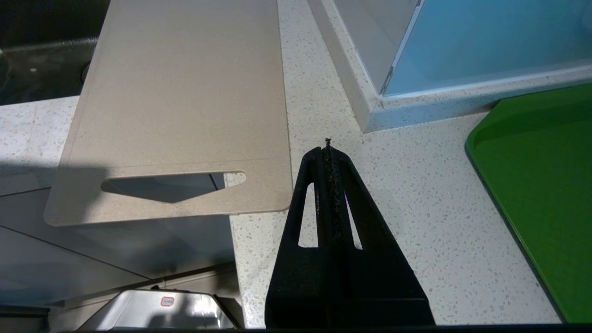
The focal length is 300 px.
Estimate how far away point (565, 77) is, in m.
0.37
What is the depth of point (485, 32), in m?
0.28
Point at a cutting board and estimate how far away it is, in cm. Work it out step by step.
Position in the image: (184, 92)
Endpoints: (74, 113), (285, 99)
Apparent size = √((285 - 74)² + (113 - 99)²) = 211 px
Actual size ≈ 26.0 cm
Distance = focal length × actual size / apparent size = 300 × 26.0 / 211 = 37.0 cm
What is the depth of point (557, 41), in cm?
32.1
